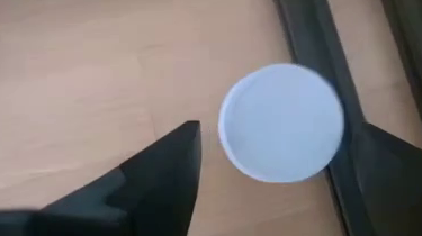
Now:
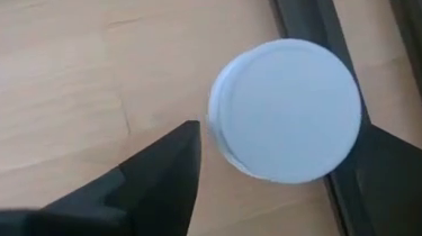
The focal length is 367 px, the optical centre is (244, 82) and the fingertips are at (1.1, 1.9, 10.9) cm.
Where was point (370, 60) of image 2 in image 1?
[372, 81]
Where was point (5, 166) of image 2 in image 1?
[50, 169]
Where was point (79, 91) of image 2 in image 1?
[115, 106]
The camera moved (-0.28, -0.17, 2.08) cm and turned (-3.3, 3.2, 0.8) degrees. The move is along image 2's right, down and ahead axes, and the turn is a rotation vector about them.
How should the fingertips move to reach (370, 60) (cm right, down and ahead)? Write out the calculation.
Match in image 1: (372, 81)
Lens distortion: small
With the camera's turn undone = (372, 81) rotated by (3.3, -3.2, -0.8) degrees = (349, 58)
Shift in x = 349 - 370 = -21 px
Pixels from centre = 349 - 244 = 105 px
Depth = (focal length × move right - pixels from centre × move ahead) / shift = (367 × (-0.28) - 105 × 2.08) / (-21) = (-102.76 - 218.4) / (-21) = -321.16 / (-21) = 15.3 cm
Right of the camera = (x - centre x) × depth / focal length = (370 - 244) × 15.3 / 367 = 5.3 cm
Down from the camera = (y - centre y) × depth / focal length = (60 - 82) × 15.3 / 367 = -0.9 cm
From the fingertips = (right, down, depth) - fingertips = (5.3, -0.9, 15.3) - (1.1, 1.9, 10.9) = (4.2, -2.8, 4.4) cm
Between the fingers? no
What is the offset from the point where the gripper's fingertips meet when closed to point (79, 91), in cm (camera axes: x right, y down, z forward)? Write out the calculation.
Match in image 1: (115, 106)
Lens distortion: small, but the parallax is too slight for a reliable depth
Estimated depth ≈ 15.0 cm
Right of the camera = (x - centre x) × depth / focal length = (79 - 244) × 15.0 / 367 = -6.7 cm
Down from the camera = (y - centre y) × depth / focal length = (91 - 82) × 15.0 / 367 = 0.4 cm
From the fingertips = (right, down, depth) - fingertips = (-6.7, 0.4, 15.0) - (1.1, 1.9, 10.9) = (-7.8, -1.5, 4.1) cm
Between the fingers? no
